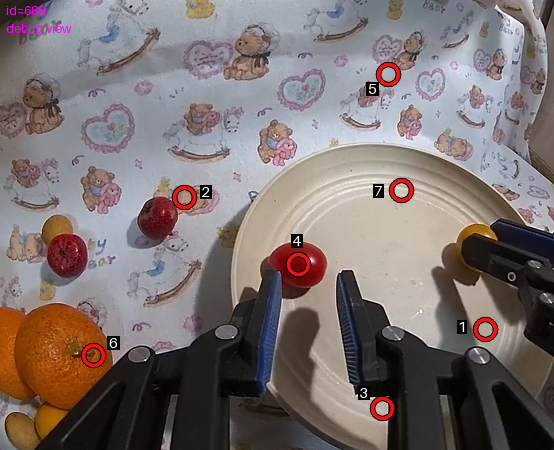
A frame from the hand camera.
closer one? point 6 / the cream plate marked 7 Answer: Point 6
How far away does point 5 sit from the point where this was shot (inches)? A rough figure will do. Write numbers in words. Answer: Eight inches
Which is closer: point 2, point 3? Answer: Point 3
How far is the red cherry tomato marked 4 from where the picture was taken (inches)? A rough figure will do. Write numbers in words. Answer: Five inches
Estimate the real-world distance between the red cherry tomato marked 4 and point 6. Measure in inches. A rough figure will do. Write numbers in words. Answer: Four inches
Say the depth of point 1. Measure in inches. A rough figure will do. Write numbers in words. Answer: Five inches
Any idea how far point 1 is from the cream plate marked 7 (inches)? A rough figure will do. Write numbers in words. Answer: Four inches
